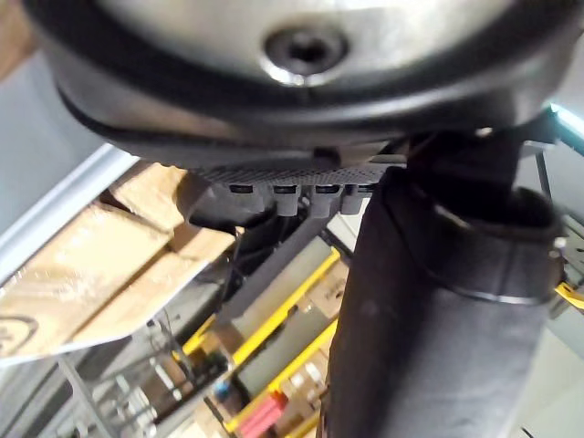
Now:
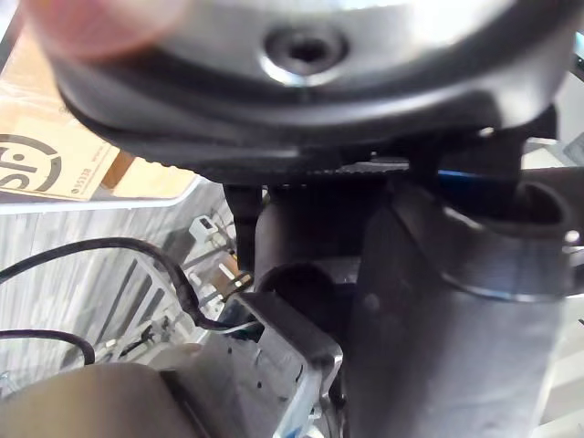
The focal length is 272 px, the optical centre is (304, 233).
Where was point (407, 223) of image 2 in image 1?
on the gripper
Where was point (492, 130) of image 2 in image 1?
on the gripper
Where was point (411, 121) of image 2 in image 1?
on the gripper
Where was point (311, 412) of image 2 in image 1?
out of view
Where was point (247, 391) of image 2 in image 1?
out of view
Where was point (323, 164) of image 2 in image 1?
on the gripper
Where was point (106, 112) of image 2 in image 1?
on the gripper
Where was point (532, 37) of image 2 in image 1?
on the gripper
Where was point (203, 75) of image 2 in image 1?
on the gripper
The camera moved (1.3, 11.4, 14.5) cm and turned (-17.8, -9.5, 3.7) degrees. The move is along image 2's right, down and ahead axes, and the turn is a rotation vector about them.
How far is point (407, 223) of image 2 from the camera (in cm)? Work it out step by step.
Same point in image 1: it moves with the camera, so can't triangulate
Depth ≈ 5.6 cm
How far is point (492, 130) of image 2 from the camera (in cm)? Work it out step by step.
Same point in image 1: it moves with the camera, so can't triangulate
Depth ≈ 5.1 cm
